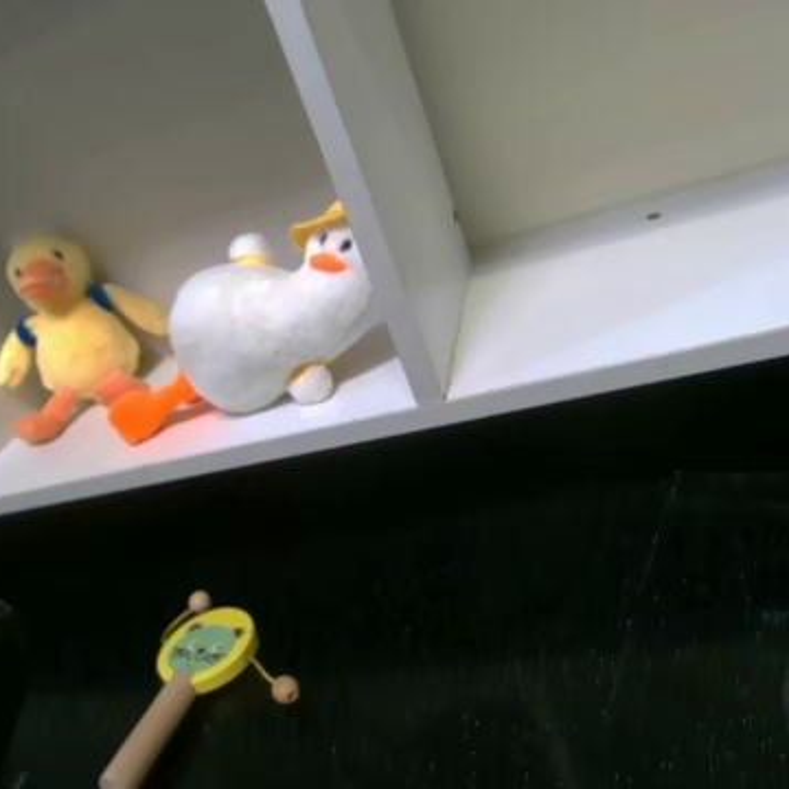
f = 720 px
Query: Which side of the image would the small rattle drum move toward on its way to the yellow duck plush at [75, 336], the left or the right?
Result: left
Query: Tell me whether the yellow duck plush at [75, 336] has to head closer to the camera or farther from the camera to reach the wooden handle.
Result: closer
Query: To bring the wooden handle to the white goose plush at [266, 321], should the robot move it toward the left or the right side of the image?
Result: right
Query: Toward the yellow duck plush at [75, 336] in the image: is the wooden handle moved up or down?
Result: up
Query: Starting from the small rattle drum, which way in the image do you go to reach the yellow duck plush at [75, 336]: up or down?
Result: up
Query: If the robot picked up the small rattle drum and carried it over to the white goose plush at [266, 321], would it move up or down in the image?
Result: up
